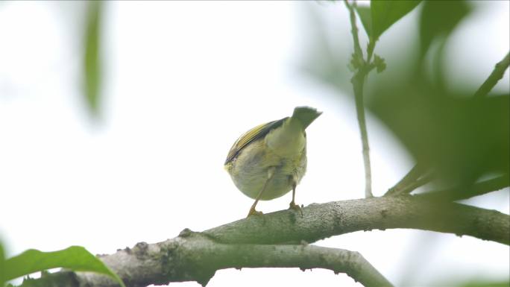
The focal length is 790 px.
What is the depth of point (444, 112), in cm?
20.1
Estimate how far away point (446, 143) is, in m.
0.20
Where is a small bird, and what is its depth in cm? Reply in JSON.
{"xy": [271, 157], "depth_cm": 46.8}
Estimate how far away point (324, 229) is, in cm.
36.1
